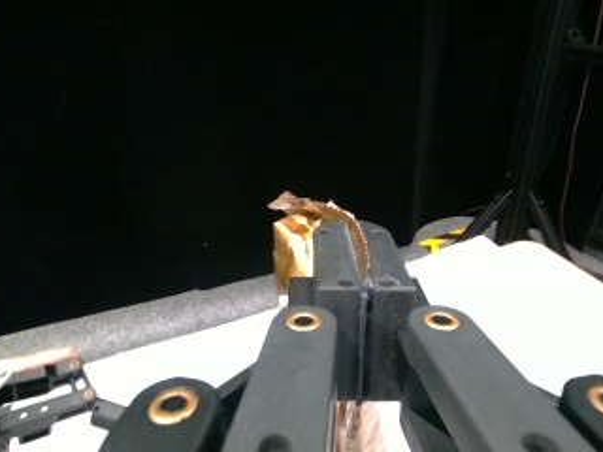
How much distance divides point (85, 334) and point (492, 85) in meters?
1.43

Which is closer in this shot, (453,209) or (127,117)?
(127,117)

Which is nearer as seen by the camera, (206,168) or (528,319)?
(528,319)

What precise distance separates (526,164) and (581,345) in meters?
1.09

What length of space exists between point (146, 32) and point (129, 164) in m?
0.31

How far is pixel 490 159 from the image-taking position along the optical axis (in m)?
1.37

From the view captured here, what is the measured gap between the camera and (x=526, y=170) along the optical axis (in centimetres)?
128.6

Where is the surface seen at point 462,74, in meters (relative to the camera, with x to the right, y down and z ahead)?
(0.475, -0.447, 1.188)

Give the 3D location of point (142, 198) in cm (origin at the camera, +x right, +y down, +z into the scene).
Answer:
(-41.7, -7.2, 108.2)

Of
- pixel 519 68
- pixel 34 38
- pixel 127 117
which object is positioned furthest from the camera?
pixel 519 68

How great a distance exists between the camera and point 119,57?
90.8cm

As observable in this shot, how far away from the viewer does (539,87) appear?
3.771ft

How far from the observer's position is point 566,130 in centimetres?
120.3

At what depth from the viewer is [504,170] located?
1413 mm

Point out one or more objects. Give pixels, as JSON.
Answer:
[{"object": "pouch", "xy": [298, 238]}]

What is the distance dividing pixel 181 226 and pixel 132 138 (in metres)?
0.28

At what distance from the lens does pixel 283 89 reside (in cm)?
105.2

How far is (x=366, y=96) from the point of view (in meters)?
1.13
